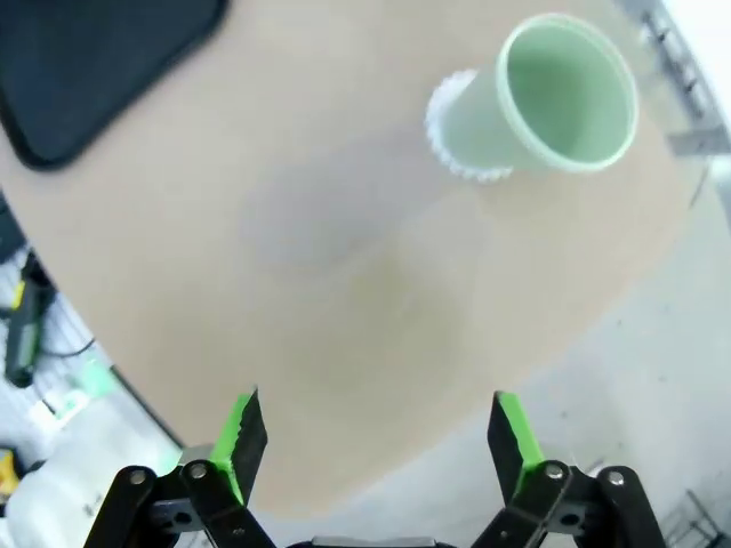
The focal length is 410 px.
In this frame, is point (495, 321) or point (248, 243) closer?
point (248, 243)

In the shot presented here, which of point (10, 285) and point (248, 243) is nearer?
point (248, 243)

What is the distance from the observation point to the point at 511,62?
225 millimetres

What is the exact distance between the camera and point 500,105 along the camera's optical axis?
0.599 ft

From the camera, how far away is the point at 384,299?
0.353m

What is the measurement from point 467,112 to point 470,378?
0.783ft

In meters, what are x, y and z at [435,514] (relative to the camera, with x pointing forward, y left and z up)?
(1.439, -0.270, -0.879)

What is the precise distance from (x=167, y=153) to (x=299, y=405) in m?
0.253

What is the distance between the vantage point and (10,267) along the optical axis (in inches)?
17.47

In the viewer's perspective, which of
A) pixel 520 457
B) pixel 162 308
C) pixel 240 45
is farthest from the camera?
pixel 162 308

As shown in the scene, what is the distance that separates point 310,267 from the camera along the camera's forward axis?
0.342 m

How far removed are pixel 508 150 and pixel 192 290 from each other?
0.894ft

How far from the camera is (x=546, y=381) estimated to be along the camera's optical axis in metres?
1.456

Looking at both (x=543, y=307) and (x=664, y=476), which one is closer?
(x=543, y=307)

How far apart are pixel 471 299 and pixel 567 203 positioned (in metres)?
0.131

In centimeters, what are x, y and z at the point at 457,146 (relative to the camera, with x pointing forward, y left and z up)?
(29.9, -7.0, 10.9)

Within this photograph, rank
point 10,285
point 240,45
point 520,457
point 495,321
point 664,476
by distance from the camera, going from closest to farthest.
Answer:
point 520,457
point 240,45
point 495,321
point 10,285
point 664,476

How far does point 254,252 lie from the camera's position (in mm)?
336

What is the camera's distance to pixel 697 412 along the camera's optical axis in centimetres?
159.0

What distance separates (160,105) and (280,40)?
0.387ft

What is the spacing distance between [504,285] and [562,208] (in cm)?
9.3

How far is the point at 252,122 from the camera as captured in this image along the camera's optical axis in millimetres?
316

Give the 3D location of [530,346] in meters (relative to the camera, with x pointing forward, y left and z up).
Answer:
(0.374, -0.157, -0.055)
